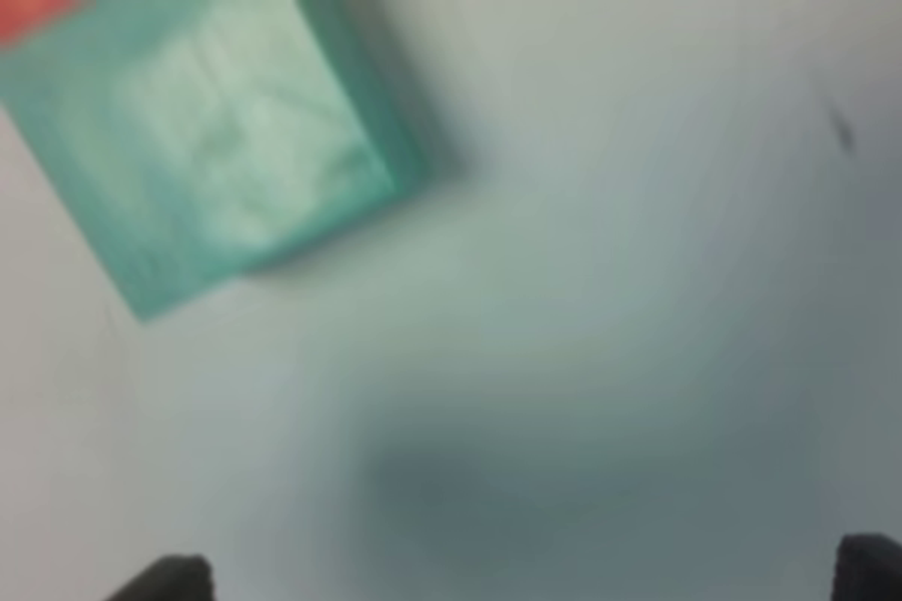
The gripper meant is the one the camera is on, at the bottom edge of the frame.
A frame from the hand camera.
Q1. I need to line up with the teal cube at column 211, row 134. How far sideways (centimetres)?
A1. left 4.0

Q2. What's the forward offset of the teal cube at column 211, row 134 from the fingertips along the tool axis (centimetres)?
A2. 3.5

